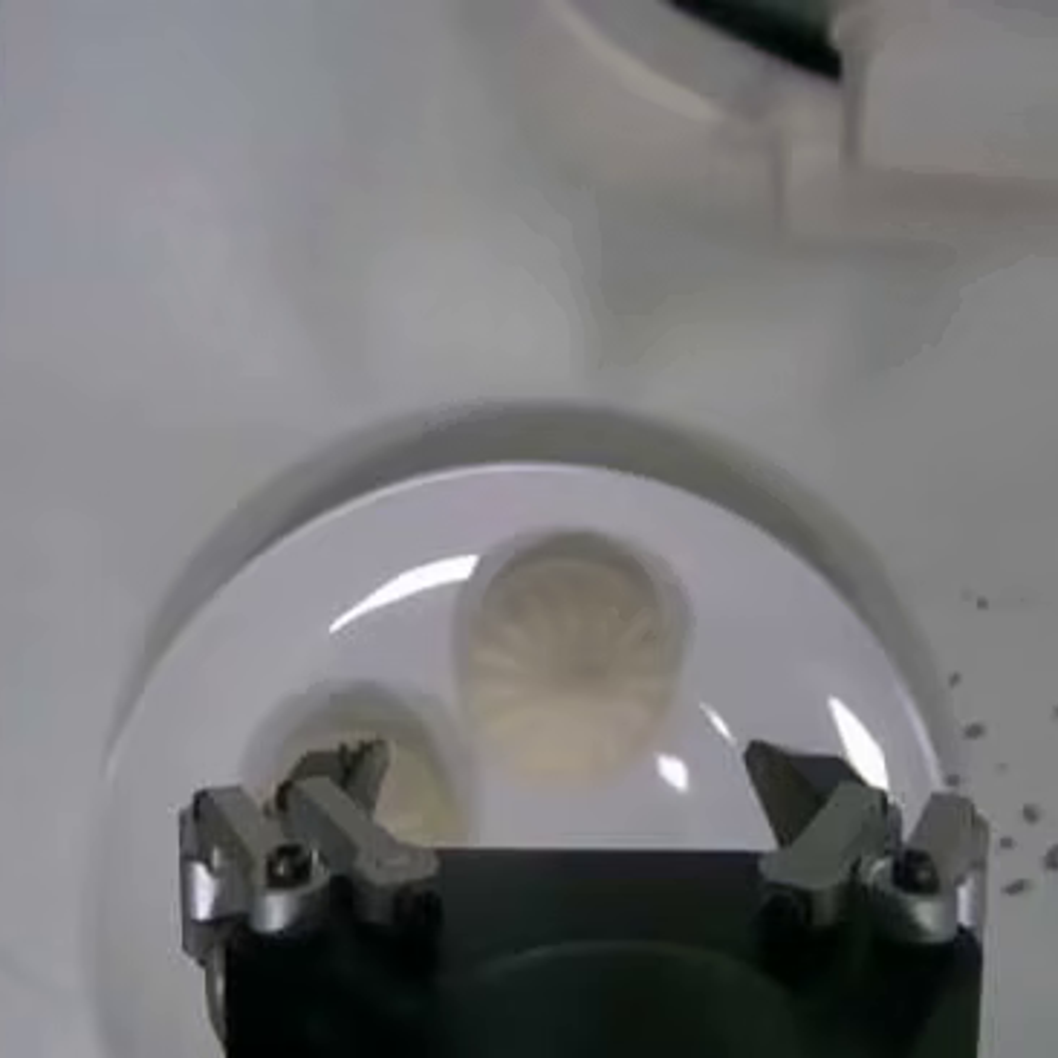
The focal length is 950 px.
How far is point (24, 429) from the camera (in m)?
0.353
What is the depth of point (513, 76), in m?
0.359
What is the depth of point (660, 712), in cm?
35.5
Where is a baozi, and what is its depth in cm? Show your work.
Location: (573, 651)
Edges: (545, 781), (588, 533)
Size in pixels = sqrt((588 - 545)^2 + (781 - 533)^2) = 252 px
Real size ≈ 9.5 cm
Distance from the camera = focal length * real size / size in pixels = 950 * 9.5 / 252 = 35.8 cm
